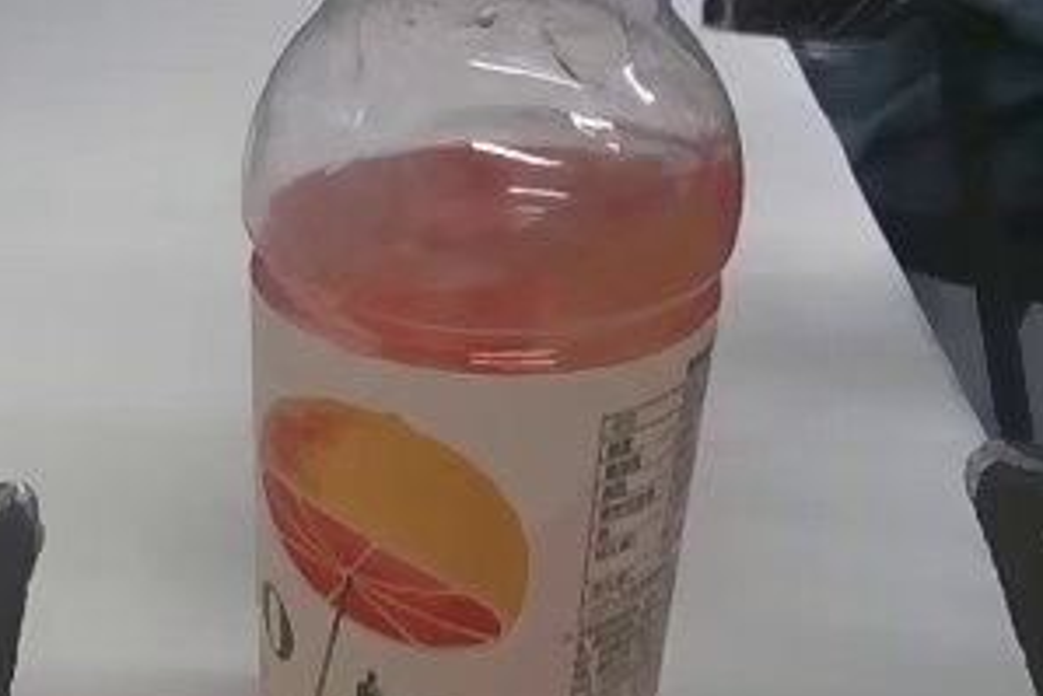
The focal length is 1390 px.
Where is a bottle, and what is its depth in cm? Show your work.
Location: (495, 141)
Edge pixels: (253, 260), (722, 260)
Size in the image = 722 − 253 = 469 px
Real size ≈ 5.6 cm
Distance = focal length × real size ÷ size in the image = 1390 × 5.6 ÷ 469 = 16.6 cm
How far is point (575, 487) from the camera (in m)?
0.167
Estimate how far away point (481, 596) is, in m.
0.171
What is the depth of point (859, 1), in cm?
20.1
